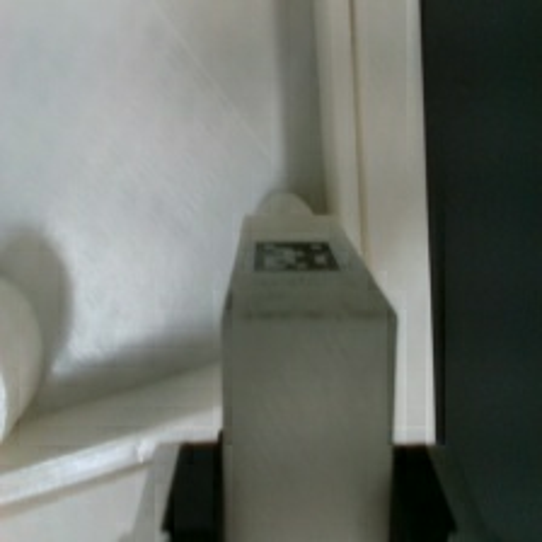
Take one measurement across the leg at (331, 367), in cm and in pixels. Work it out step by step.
Real span ~ 2.9 cm
Edge pixels: (223, 367), (393, 367)
Span in pixels = 393 - 223 = 170 px
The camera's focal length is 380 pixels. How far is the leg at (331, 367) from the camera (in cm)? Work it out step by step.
Distance = focal length * real span / span in pixels = 380 * 2.9 / 170 = 6.5 cm
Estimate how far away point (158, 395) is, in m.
0.15
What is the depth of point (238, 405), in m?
0.07
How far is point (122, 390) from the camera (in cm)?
15.9
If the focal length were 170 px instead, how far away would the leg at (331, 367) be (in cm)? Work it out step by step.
Distance = focal length * real span / span in pixels = 170 * 2.9 / 170 = 2.9 cm
